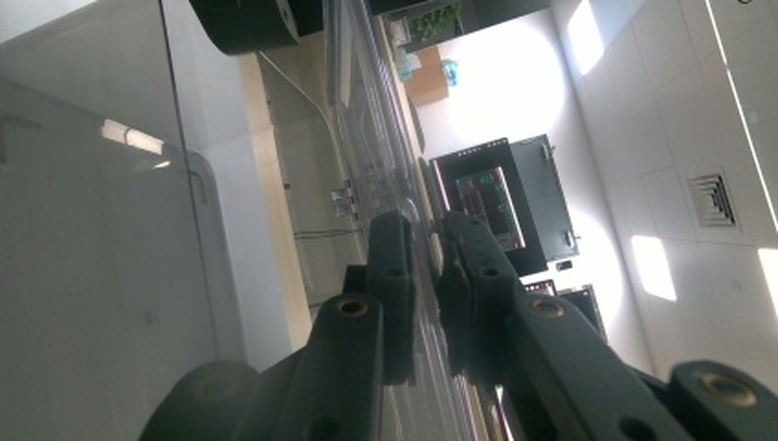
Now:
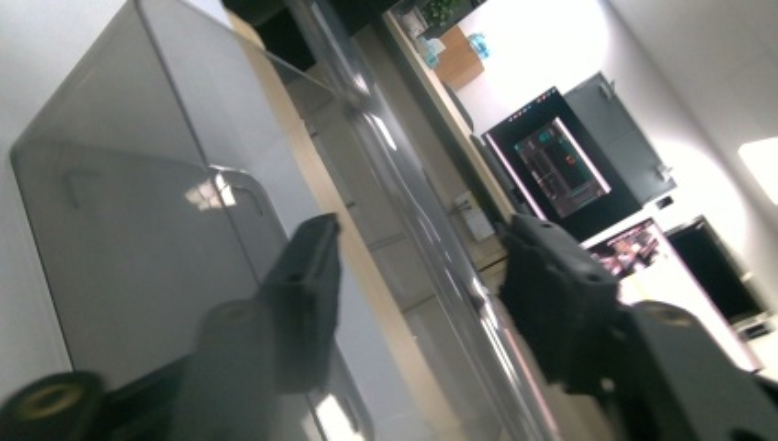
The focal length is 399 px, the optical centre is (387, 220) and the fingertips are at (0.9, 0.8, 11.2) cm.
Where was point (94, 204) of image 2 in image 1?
[23, 162]
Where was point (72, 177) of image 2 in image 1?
[6, 124]
